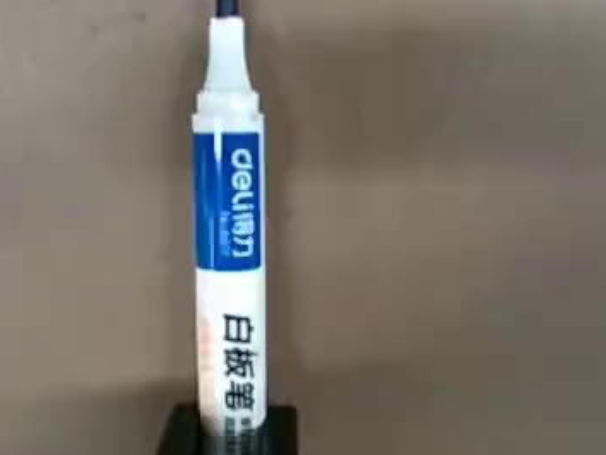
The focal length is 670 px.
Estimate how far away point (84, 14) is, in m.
0.144
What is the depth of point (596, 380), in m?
0.165
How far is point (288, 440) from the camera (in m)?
0.130
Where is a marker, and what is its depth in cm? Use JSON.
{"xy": [228, 124], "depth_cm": 12.9}
